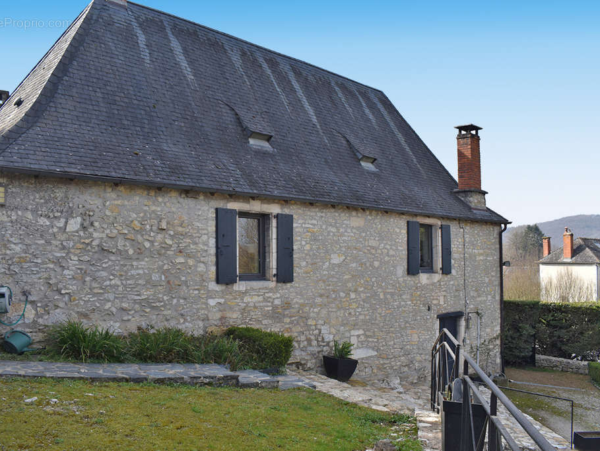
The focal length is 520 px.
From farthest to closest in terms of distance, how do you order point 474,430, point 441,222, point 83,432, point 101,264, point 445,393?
1. point 441,222
2. point 101,264
3. point 445,393
4. point 83,432
5. point 474,430

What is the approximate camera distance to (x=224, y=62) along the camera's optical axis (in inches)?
465

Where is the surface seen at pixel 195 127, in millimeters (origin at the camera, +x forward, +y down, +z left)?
(9630, -1822, 1952)

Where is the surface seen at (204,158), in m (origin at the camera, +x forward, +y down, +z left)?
(9.09, -1.18, 1.68)

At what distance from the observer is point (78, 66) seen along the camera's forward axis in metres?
8.82

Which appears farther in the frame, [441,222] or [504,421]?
[441,222]

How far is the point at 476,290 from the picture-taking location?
14298mm

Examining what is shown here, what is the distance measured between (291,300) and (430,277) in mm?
4556

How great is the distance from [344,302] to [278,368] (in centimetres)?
286

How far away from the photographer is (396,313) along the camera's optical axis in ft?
38.4

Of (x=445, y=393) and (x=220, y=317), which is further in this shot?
(x=220, y=317)

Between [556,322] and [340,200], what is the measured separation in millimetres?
10721

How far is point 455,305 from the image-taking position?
13509mm

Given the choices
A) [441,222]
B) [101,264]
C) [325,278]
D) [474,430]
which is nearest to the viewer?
[474,430]

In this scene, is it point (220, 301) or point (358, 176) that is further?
point (358, 176)

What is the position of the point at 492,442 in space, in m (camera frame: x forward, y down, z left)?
(2.80, 1.17, -1.04)

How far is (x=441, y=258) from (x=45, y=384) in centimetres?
971

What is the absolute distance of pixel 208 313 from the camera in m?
8.55

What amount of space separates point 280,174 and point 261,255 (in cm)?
164

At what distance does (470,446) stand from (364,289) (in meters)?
7.35

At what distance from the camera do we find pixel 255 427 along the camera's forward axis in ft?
16.8

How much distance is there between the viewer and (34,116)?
7.76 m

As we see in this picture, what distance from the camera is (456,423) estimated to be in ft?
12.8
